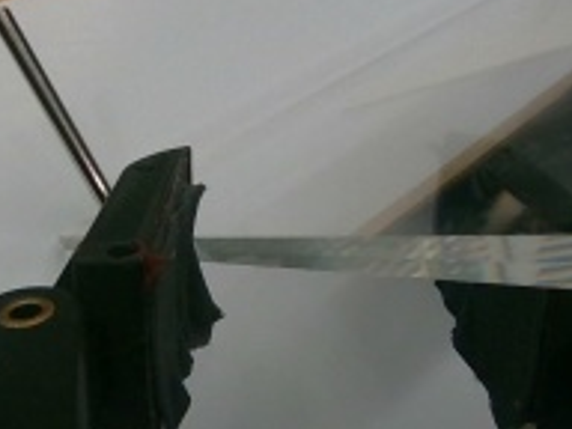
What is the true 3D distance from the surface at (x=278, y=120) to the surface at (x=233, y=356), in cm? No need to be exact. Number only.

10

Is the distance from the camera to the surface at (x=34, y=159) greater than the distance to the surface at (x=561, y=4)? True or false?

False

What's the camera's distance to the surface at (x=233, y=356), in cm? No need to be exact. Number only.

17

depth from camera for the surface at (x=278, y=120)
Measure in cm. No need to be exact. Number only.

24

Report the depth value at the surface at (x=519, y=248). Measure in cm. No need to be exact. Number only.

8

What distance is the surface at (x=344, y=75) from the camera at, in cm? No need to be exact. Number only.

26

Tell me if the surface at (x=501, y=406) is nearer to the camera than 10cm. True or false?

True

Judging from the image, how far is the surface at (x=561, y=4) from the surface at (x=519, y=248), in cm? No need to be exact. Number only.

27

